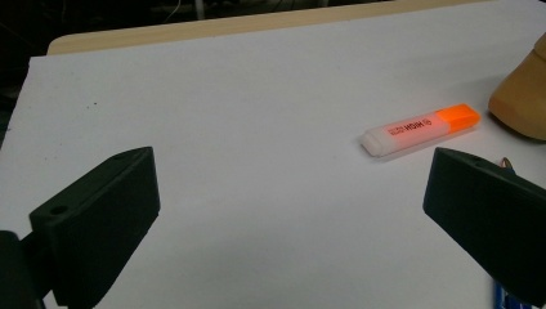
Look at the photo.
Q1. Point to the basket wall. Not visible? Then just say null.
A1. null

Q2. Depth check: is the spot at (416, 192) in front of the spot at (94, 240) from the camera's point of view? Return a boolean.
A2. False

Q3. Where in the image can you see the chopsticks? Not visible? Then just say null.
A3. null

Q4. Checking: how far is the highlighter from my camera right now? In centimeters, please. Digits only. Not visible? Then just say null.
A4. 23.9

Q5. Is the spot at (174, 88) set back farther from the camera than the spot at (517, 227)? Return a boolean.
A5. True

